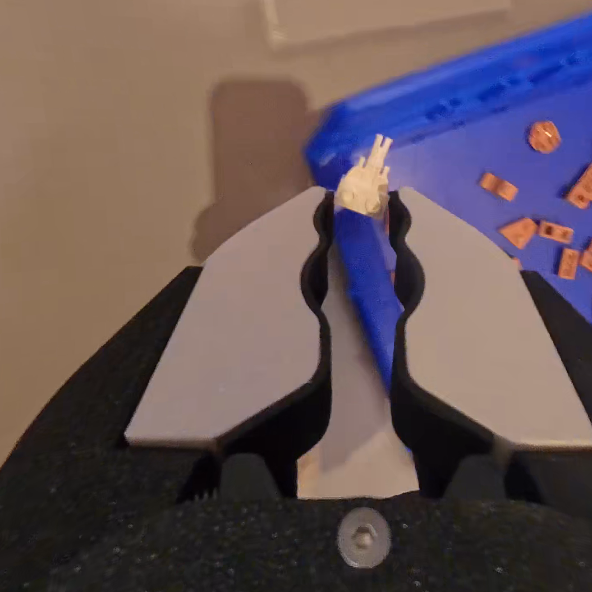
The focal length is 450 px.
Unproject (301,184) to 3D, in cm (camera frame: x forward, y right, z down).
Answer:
(23.1, 0.5, -6.0)

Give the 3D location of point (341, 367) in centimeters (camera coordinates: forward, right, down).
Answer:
(25.5, 2.8, 3.6)

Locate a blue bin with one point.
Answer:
[582,60]

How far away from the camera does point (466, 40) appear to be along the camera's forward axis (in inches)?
8.07

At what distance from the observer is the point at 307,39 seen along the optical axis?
209mm

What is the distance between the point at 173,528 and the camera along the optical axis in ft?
0.19

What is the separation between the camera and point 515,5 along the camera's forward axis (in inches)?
7.81

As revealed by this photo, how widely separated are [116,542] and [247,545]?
0.01m

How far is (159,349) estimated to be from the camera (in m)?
0.08

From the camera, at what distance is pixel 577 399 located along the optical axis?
67 millimetres

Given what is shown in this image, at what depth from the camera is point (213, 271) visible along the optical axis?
97mm

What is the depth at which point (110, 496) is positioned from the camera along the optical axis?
6.5cm
